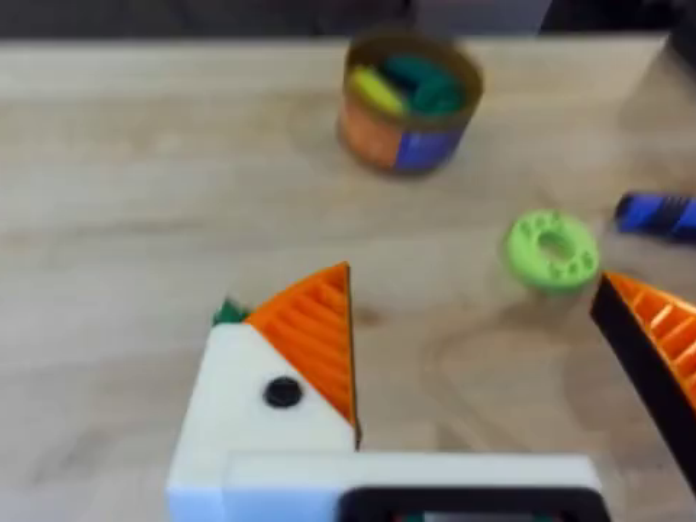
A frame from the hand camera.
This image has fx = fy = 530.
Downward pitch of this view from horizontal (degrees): 56
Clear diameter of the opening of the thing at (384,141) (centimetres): 12.7
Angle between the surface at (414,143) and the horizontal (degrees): 87
